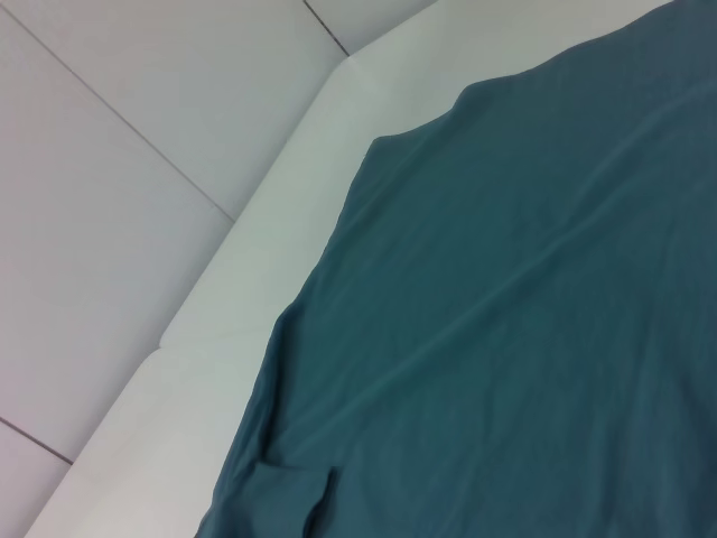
The pale panelled wall at pixel 136,168 vs the shirt at pixel 527,315, which is nearer the lens?
Answer: the shirt
At what distance from the camera does the spot at 182,473 appear? (Unit: centimeters)
Answer: 57.8 centimetres
If you measured straight from the shirt at pixel 527,315 to the spot at 578,55 with a ruler, what would you get? (Unit: centimeters)
Answer: 27.7 centimetres
Give me the direct distance from the pale panelled wall at pixel 136,168 to the spot at 420,242. (Unit: centimeters)
Answer: 48.7 centimetres
the camera and the spot at 589,448 less than 19 centimetres apart? Reply YES or NO.
Answer: NO
